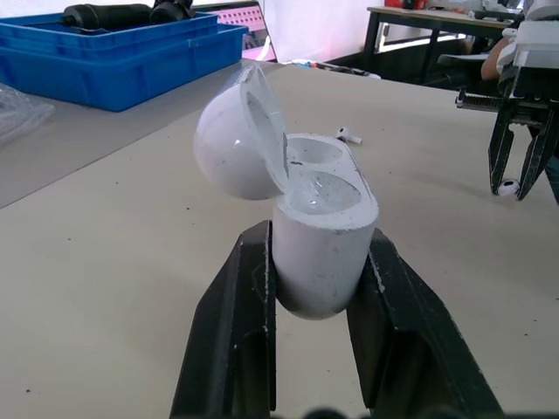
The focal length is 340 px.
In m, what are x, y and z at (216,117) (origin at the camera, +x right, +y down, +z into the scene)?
(-0.011, -0.016, 0.060)

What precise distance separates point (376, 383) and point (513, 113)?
0.264 metres

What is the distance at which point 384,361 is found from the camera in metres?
0.062

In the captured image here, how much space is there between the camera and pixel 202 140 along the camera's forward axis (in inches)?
2.38

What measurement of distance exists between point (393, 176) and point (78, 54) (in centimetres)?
37.2

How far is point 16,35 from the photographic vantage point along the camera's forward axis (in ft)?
1.309

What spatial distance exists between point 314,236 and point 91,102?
444 millimetres

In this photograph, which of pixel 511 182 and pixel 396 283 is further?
pixel 511 182

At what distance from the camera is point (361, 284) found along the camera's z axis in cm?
7.3

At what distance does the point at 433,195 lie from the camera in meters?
0.288

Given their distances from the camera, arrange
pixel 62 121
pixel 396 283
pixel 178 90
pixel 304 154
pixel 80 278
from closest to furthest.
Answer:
pixel 396 283 < pixel 304 154 < pixel 80 278 < pixel 62 121 < pixel 178 90

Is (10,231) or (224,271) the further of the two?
(10,231)

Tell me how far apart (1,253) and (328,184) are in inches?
8.91

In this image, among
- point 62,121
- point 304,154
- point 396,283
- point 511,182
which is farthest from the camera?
point 62,121

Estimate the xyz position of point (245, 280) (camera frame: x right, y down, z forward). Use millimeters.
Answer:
(-7, 14, 68)

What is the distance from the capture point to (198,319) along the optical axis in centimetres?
6.3

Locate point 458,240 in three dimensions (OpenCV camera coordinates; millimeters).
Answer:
(125, 21, 240)

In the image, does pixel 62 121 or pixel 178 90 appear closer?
pixel 62 121

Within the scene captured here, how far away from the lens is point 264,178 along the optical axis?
0.060 meters

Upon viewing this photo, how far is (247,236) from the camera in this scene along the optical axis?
82mm

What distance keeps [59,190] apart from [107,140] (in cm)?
9.9

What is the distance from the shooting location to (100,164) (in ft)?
0.997

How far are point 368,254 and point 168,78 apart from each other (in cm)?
48.2
